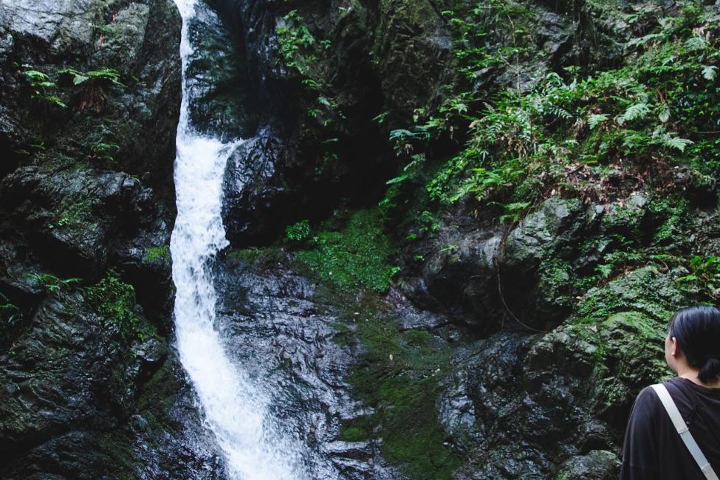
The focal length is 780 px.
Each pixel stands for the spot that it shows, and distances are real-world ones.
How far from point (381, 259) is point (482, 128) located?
2829 mm

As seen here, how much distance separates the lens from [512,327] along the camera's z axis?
993 centimetres

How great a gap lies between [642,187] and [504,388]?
2.96 meters

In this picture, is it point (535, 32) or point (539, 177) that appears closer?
point (539, 177)

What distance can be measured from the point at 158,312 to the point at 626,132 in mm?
6700

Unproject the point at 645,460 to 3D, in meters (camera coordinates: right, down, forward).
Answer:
(1.03, 0.79, 2.76)

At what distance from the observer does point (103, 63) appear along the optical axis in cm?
1127

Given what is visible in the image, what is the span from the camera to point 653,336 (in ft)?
25.5

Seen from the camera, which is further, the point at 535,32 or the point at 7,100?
the point at 535,32

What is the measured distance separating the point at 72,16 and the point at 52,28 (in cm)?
44

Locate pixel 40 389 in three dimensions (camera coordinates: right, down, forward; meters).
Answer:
(-3.50, 1.65, 8.86)

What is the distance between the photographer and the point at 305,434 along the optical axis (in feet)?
32.7

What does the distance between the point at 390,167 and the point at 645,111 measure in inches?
196

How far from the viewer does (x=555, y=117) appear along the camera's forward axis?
10.8m

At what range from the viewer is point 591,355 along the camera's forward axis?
26.3 ft

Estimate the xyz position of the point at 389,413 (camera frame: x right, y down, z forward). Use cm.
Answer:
(39, 223, 1005)

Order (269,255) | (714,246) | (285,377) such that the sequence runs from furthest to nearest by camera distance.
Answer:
1. (269,255)
2. (285,377)
3. (714,246)

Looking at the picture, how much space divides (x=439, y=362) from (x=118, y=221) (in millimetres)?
4683

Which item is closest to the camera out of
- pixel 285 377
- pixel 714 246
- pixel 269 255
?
pixel 714 246

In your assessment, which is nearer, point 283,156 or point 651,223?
point 651,223

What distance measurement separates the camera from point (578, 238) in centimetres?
925

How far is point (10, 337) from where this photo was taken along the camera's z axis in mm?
9460

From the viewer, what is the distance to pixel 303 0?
13931mm
